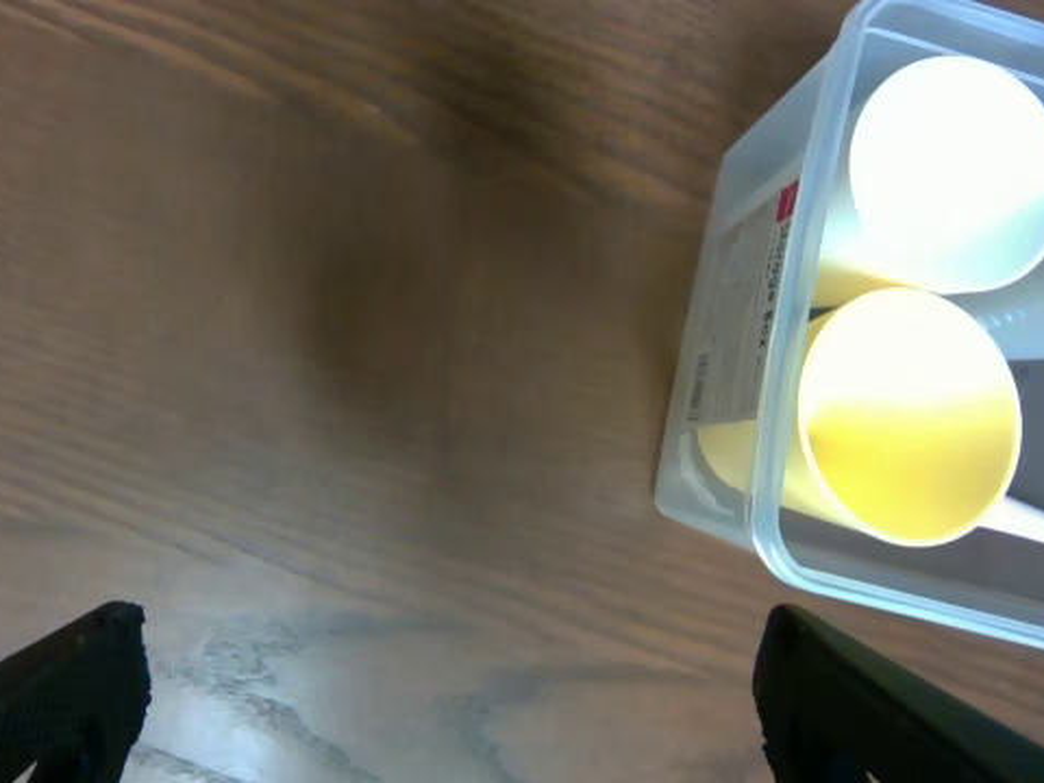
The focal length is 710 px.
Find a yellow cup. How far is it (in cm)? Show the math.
Position in the image: (908, 416)
Opposite edges: (889, 540), (928, 293)
Size in pixels = sqrt((928 - 889)^2 + (540 - 293)^2) = 250 px
True size ≈ 7.7 cm
Depth = focal length * true size / size in pixels = 710 * 7.7 / 250 = 21.9 cm
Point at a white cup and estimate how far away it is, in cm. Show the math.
Position in the image: (951, 188)
Opposite edges: (941, 57), (941, 292)
Size in pixels = 292 - 57 = 235 px
True size ≈ 7.4 cm
Depth = focal length * true size / size in pixels = 710 * 7.4 / 235 = 22.4 cm
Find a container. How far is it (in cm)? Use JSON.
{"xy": [995, 586], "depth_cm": 30.9}
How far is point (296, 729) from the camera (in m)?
0.27
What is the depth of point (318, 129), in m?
0.28
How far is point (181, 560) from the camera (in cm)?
26.5
